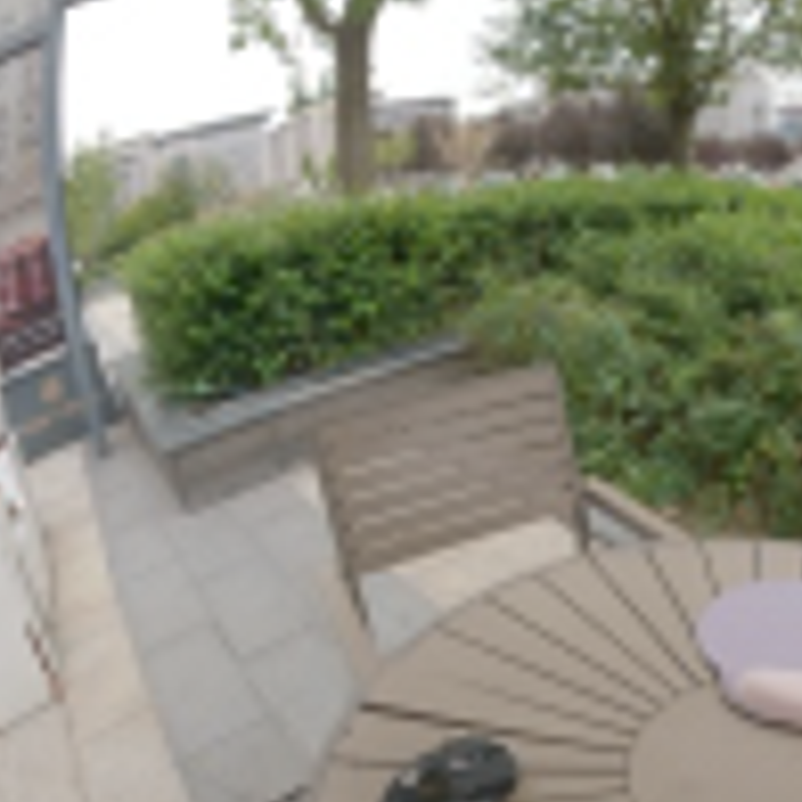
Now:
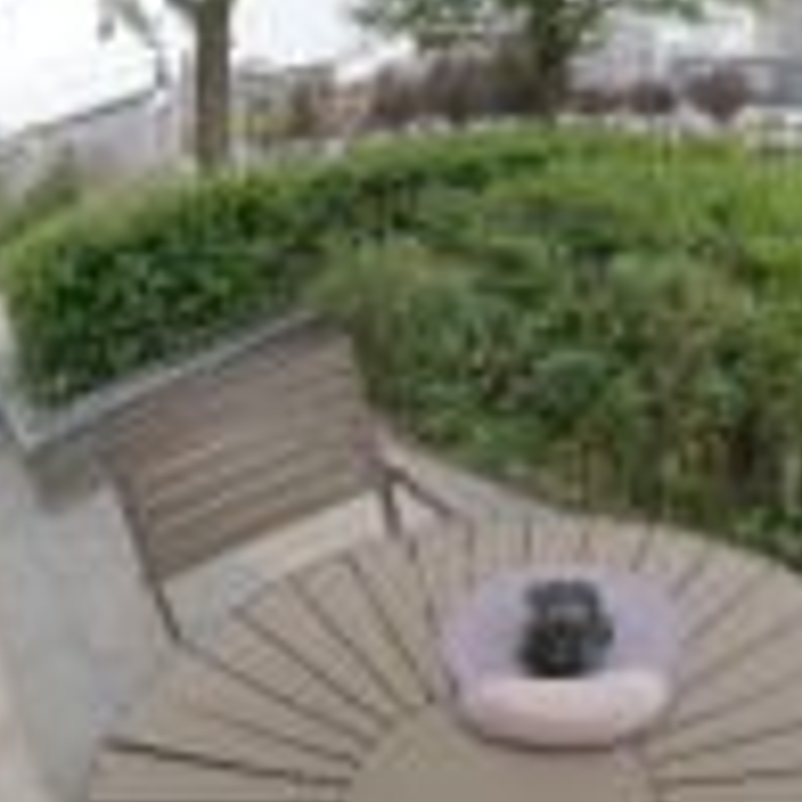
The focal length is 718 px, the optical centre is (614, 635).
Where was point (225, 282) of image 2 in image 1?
[372, 305]
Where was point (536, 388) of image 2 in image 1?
[689, 433]
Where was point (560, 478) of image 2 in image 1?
[711, 521]
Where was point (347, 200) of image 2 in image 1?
[494, 235]
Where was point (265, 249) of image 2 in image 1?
[415, 276]
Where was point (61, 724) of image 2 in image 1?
[197, 712]
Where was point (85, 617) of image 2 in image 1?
[226, 613]
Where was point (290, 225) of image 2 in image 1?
[438, 255]
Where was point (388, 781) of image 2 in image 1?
[668, 750]
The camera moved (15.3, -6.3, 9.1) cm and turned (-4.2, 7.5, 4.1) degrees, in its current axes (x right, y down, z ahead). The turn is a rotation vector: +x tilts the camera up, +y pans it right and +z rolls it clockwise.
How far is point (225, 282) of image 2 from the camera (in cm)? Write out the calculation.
In image 1: (372, 305)
Lens distortion: too large to triangulate
Depth by eye ~ 280.9 cm
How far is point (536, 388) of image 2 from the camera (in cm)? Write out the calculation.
In image 1: (689, 433)
Lens distortion: too large to triangulate
Depth by eye ~ 241.6 cm
